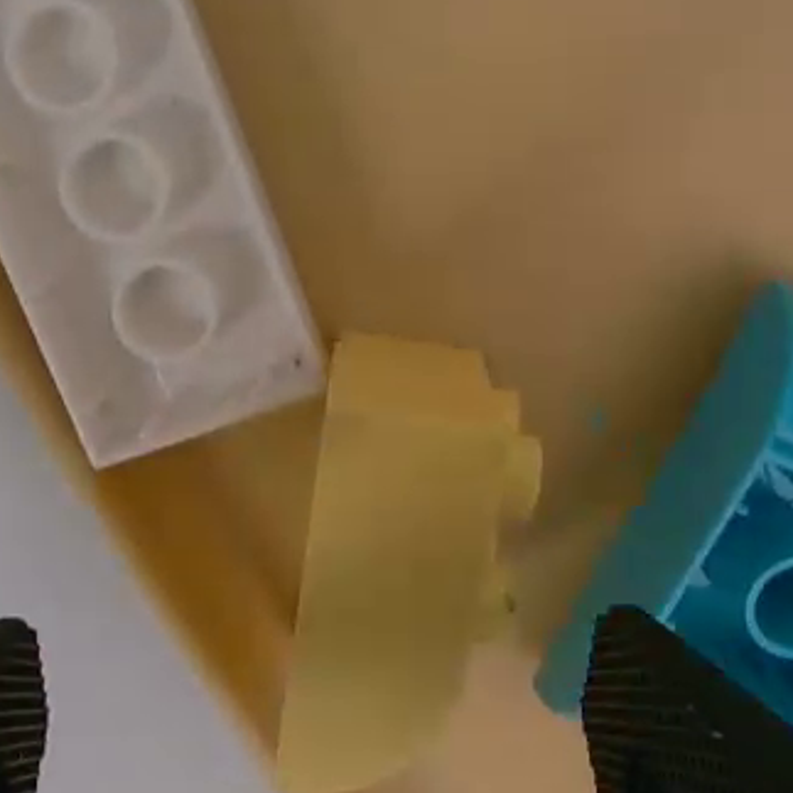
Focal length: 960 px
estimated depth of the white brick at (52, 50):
115 millimeters
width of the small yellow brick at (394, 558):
23 millimeters
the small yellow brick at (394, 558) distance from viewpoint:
107 millimeters
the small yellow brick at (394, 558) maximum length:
54 millimeters
